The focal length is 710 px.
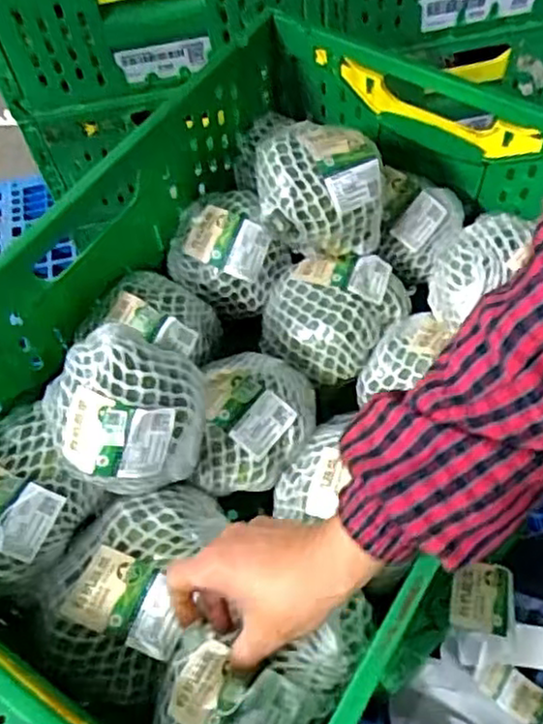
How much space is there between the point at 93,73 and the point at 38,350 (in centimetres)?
41.0

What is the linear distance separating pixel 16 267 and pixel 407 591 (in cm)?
38.2

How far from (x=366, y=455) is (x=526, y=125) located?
408mm

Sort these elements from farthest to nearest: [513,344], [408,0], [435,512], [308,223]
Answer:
[408,0] > [308,223] > [435,512] > [513,344]

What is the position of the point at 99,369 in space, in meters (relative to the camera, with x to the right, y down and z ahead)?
(-0.127, 0.005, 0.526)

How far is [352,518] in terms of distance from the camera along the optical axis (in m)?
0.397

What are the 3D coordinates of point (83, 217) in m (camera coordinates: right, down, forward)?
(-0.168, -0.130, 0.630)

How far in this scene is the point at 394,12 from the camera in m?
0.898

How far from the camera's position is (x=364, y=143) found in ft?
2.081

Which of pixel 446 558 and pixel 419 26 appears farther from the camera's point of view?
pixel 419 26

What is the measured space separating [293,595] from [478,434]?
0.153m

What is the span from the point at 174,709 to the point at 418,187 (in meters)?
0.508

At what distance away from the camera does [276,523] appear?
462 mm

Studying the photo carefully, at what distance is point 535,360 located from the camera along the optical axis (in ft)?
1.075

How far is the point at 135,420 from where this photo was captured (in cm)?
51.3

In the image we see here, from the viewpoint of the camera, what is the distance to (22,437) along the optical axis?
59.0 cm

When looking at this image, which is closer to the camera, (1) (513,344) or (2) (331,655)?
(1) (513,344)

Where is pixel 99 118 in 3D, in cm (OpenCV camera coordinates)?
(-22.8, -32.2, 92.2)

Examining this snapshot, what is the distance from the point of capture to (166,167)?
707 mm

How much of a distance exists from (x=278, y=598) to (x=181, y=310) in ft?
1.019

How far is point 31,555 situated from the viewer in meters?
0.561

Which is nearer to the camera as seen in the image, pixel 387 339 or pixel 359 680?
pixel 359 680

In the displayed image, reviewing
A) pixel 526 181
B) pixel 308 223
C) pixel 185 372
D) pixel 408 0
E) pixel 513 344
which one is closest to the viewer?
pixel 513 344
